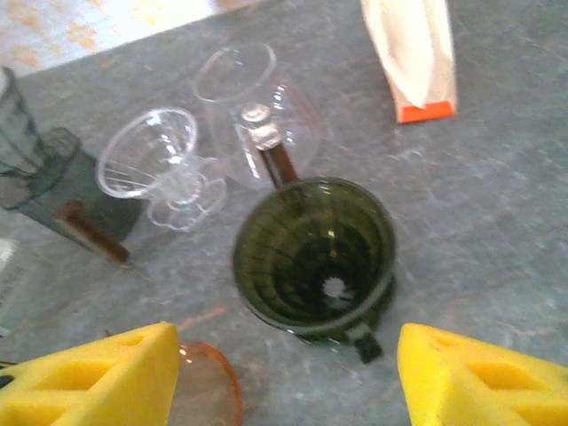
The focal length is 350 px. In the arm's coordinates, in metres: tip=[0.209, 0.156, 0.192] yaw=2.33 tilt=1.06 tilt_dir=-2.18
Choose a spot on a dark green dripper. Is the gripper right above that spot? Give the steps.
Dark green dripper: pixel (312, 257)
Spot straight below the gripper: (377, 394)
Offset right in the picture ≈ -0.034 m
Offset up in the picture ≈ 0.097 m
Picture right, in the arm's axes = (cos(yaw), sin(yaw)) = (cos(2.33), sin(2.33)) = (-0.688, 0.725)
Picture up, in the arm's axes = (-sin(yaw), cos(yaw)) = (-0.725, -0.688)
Move = offset right × picture right + offset up × picture up = -0.034 × (-0.688, 0.725) + 0.097 × (-0.725, -0.688) = (-0.047, -0.091) m
Goal = tip + move = (0.209, 0.156) + (-0.047, -0.091) = (0.162, 0.065) m
Distance to move = √((-0.047)² + (-0.091)²) = 0.102 m
Lined up (within 0.02 m)? 0.102 ≥ 0.02, so no
